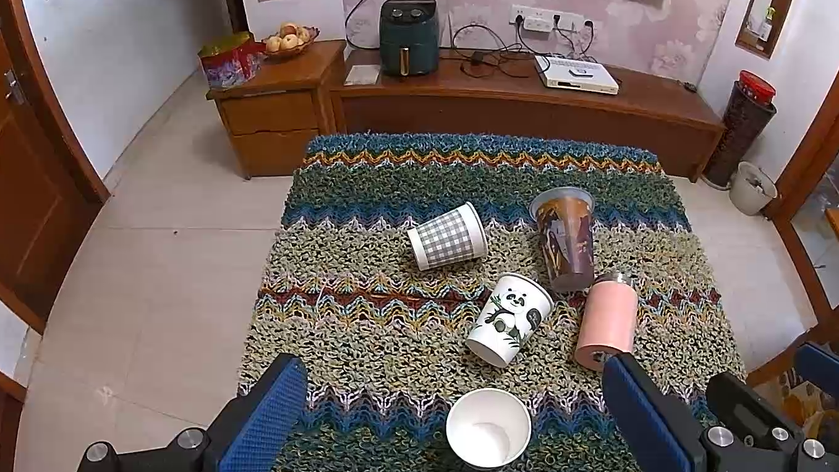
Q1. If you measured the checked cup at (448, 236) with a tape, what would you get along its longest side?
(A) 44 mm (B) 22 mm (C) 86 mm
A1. C

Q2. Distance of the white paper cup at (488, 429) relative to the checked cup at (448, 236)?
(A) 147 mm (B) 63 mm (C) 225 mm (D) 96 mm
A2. C

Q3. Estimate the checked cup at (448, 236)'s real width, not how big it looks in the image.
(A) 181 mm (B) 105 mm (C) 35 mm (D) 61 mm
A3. D

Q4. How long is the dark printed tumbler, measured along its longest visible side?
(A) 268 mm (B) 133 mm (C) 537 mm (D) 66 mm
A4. B

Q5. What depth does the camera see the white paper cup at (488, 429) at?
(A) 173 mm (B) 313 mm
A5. B

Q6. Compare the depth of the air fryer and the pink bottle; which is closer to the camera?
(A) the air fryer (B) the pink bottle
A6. B

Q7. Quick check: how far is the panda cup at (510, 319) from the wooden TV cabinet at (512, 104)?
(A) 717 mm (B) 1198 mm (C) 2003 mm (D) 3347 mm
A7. B

